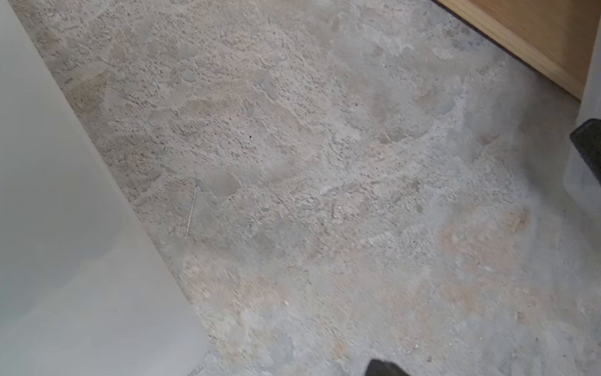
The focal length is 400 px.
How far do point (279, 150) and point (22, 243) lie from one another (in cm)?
12.8

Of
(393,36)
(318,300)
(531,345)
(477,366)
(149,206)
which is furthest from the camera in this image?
(531,345)

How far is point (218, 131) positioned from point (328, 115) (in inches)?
2.63

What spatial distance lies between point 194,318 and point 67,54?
0.374ft

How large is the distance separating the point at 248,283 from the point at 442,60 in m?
0.18

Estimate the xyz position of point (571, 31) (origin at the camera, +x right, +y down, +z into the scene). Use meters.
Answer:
(0.173, -0.101, 0.324)

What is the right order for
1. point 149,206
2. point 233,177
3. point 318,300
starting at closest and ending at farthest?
point 149,206 → point 233,177 → point 318,300

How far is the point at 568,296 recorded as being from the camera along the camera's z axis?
1.156 ft

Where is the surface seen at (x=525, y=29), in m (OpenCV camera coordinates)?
(0.134, -0.096, 0.295)

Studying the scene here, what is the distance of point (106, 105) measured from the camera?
0.16m

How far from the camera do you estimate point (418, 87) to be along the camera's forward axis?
27.2cm

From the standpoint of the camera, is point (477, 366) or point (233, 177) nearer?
point (233, 177)

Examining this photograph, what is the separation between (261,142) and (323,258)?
6.6cm

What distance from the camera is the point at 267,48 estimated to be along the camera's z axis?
0.21 metres

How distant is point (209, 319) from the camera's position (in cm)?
18.8

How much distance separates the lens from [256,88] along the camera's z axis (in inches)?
7.99

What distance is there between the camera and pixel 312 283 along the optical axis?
0.22 meters

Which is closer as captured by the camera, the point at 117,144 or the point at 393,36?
the point at 117,144

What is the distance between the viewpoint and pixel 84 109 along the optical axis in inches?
5.97

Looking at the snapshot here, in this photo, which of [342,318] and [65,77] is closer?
[65,77]

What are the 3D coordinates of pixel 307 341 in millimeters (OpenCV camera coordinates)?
(0, 71, 219)

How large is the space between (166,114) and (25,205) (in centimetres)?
7.3

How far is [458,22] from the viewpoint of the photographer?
0.969 feet
